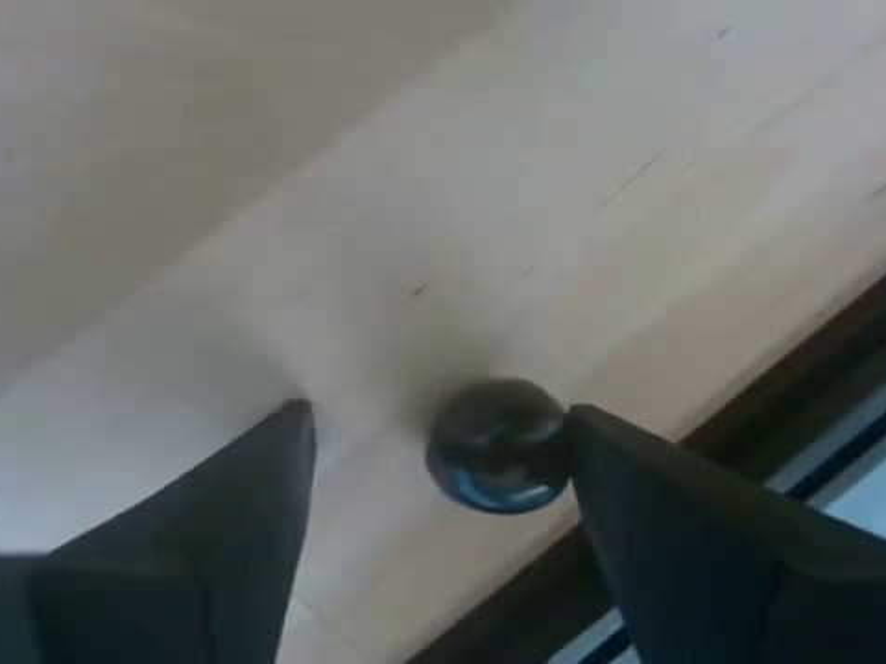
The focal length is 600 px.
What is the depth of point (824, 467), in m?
0.119
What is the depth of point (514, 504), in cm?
9.3
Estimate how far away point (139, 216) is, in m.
0.079
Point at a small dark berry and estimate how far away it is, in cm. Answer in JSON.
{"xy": [497, 445], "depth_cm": 9.1}
